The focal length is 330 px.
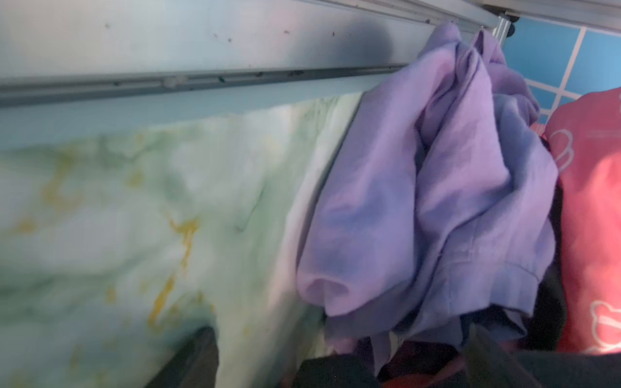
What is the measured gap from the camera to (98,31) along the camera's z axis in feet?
0.20

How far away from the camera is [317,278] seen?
0.14 m

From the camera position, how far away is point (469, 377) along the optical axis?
3.64 inches

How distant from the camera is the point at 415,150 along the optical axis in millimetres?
138

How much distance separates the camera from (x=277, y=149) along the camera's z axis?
0.09 m

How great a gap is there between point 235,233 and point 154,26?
0.05 metres

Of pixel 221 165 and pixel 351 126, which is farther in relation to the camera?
pixel 351 126

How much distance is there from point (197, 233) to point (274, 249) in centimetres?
3.5

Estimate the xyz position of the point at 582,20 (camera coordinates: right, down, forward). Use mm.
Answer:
(275, -164, 296)

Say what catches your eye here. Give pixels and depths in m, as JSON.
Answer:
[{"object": "cloth", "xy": [422, 198], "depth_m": 0.135}]

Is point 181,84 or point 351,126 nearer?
point 181,84

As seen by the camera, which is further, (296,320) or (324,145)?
(296,320)

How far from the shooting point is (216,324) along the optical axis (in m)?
0.10

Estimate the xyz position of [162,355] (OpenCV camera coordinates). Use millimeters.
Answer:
(-37, 37, 89)

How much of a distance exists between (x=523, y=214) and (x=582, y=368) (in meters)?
0.05

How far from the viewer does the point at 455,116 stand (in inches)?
5.11

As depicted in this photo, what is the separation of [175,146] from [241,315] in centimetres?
6.4

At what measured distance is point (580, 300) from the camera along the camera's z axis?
0.586 feet
